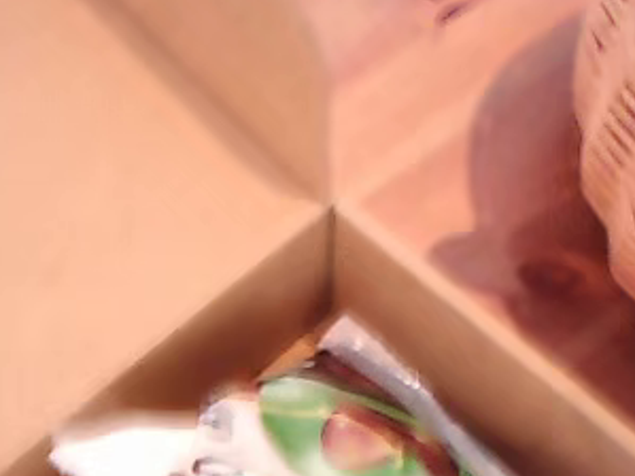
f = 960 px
The distance between the lens and the spot at (228, 247) is 0.281 metres.
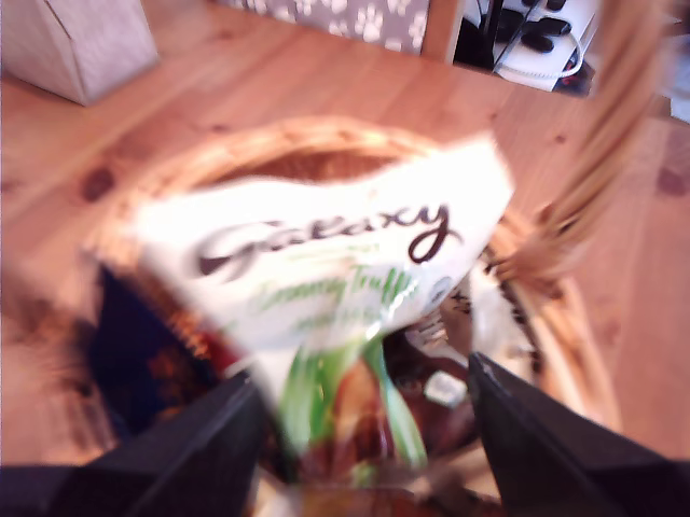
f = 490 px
The distance between the lens and the spot at (176, 459) is 0.082 metres.
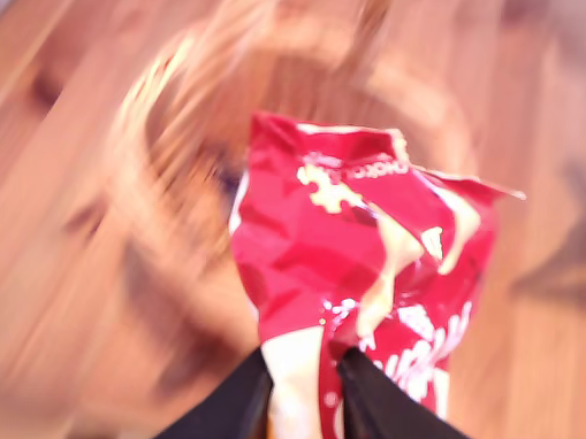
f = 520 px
The distance between the lens and the red bag at pixel (366, 267) is 0.108 metres.
